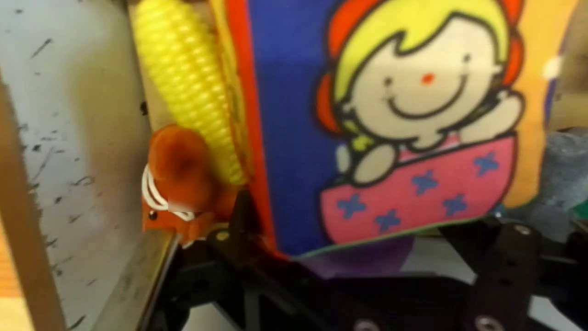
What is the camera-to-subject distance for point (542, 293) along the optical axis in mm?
117

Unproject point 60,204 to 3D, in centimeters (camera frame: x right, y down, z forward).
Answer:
(-8.4, 1.3, 12.1)

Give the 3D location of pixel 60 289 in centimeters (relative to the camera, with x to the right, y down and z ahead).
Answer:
(-8.4, 4.4, 12.2)

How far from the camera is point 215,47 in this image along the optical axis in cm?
13.8

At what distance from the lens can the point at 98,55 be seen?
0.462 feet

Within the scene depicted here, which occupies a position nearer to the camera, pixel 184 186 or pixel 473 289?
pixel 473 289

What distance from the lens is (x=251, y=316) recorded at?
0.099m

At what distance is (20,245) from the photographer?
10.7 cm

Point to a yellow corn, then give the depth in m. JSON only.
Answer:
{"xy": [189, 78], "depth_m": 0.136}

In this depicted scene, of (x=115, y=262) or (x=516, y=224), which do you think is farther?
(x=115, y=262)

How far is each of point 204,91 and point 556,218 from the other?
153 mm

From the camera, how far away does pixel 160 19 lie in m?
0.132

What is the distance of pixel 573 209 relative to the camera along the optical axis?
13.7 centimetres

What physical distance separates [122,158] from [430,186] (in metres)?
0.133

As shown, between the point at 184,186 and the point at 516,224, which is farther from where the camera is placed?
the point at 184,186

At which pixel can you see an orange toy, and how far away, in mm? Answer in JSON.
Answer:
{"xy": [176, 170], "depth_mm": 143}

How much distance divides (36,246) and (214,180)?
0.217 feet

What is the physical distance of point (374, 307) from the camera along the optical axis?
8.6 cm

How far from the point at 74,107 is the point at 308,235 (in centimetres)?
10.1

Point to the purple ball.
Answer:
(367, 259)
